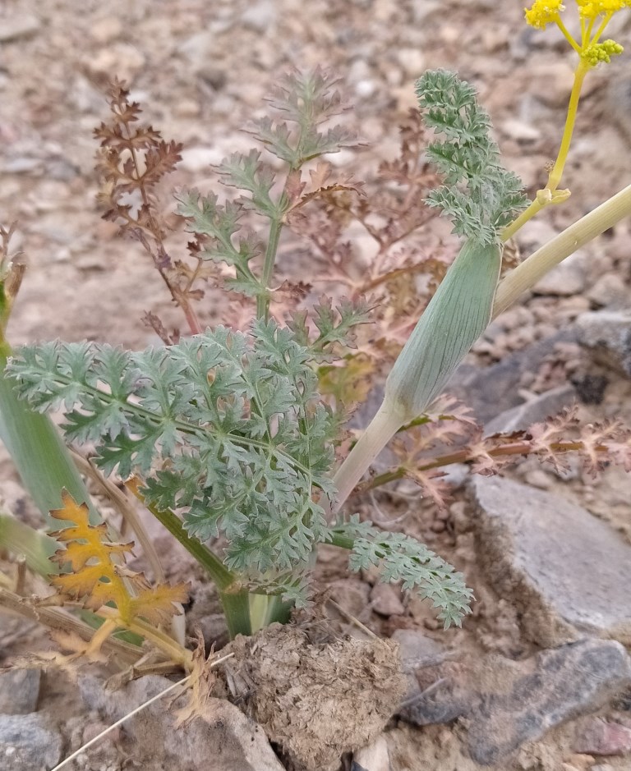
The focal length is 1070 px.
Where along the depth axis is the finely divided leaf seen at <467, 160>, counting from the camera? about 293 millimeters
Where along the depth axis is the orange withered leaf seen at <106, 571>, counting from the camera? about 286 millimeters
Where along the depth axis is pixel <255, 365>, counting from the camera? about 288 millimeters
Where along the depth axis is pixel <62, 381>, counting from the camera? about 268 millimeters
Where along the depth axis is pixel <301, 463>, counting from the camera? about 301 millimeters
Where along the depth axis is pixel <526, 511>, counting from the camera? about 395 millimeters
